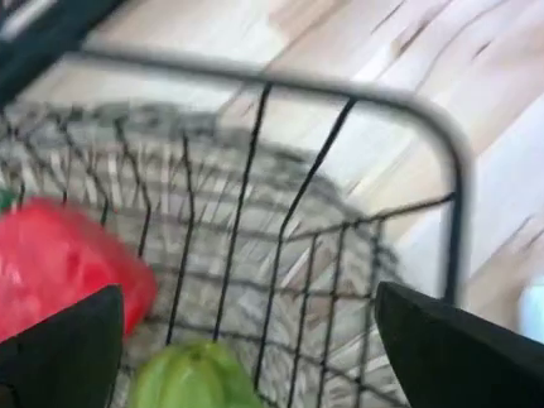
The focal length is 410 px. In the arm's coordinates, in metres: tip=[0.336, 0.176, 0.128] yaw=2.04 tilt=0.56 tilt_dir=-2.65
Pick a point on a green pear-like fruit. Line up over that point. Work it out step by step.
Green pear-like fruit: at (191, 403)
Going straight down, the gripper lands at: (233, 311)
Error right in the image ~ -0.019 m
Error up in the image ~ -0.038 m
Image right, in the arm's axes = (cos(yaw), sin(yaw)) = (cos(2.04), sin(2.04)) = (-0.452, 0.892)
Image up, in the arm's axes = (-sin(yaw), cos(yaw)) = (-0.892, -0.452)
Move = error right * image right + error up * image up = -0.019 * (-0.452, 0.892) + (-0.038) * (-0.892, -0.452) = (0.042, 0.000) m
New position = tip + move = (0.336, 0.176) + (0.042, 0.000) = (0.378, 0.176) m
Distance to move = sqrt(0.042**2 + 0.000**2) = 0.042 m
Lined up already (within 0.02 m)? 0.042 >= 0.02, so no
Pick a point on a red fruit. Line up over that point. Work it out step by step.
Red fruit: at (44, 267)
Going straight down, the gripper lands at: (233, 311)
Error right in the image ~ -0.079 m
Error up in the image ~ 0.017 m
Image right, in the arm's axes = (cos(yaw), sin(yaw)) = (cos(2.04), sin(2.04)) = (-0.452, 0.892)
Image up, in the arm's axes = (-sin(yaw), cos(yaw)) = (-0.892, -0.452)
Move = error right * image right + error up * image up = -0.079 * (-0.452, 0.892) + 0.017 * (-0.892, -0.452) = (0.021, -0.078) m
New position = tip + move = (0.336, 0.176) + (0.021, -0.078) = (0.357, 0.098) m
Distance to move = sqrt(0.021**2 + (-0.078)**2) = 0.081 m
Lined up already (within 0.02 m)? 0.081 >= 0.02, so no
